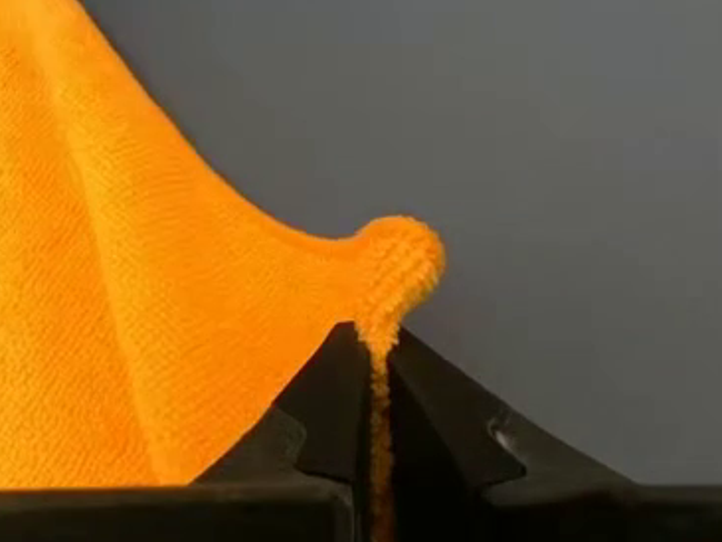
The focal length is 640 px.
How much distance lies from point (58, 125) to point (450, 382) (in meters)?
0.15

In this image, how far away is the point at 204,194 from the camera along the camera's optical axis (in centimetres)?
17.0

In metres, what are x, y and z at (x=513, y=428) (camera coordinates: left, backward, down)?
(-0.016, -0.071, 0.017)

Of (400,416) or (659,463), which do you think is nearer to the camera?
(400,416)

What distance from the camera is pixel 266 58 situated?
18.5cm

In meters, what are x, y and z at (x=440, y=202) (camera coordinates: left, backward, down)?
(-0.020, -0.171, -0.018)

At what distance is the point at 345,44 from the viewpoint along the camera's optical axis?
0.19 m

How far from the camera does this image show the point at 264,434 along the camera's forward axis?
0.07 meters

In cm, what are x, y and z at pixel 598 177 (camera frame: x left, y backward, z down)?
(-6.1, -17.0, -2.5)

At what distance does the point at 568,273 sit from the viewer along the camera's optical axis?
0.16m

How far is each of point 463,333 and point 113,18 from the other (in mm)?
142

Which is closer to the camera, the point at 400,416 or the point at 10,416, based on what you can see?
the point at 400,416

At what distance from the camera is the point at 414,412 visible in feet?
0.26

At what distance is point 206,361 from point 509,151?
96 mm

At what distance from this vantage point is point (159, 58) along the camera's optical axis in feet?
0.61

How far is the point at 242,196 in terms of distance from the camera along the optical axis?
173mm

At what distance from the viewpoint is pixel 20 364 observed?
16.1cm

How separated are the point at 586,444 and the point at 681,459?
0.070ft

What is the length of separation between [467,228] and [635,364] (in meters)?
0.05

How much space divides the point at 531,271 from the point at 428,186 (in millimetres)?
34

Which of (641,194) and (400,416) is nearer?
(400,416)
